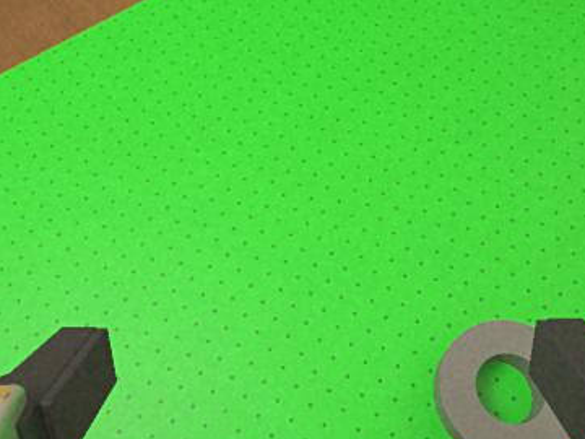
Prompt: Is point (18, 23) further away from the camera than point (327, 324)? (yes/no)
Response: Yes

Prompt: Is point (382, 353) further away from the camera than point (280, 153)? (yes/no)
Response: No

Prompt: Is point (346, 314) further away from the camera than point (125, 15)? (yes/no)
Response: No

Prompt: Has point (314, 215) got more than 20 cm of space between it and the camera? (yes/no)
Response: Yes

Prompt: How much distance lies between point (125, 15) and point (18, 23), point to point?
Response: 139.1 cm

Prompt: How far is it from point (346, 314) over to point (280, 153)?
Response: 10.8 cm

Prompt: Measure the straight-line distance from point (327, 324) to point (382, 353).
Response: 3.2 cm

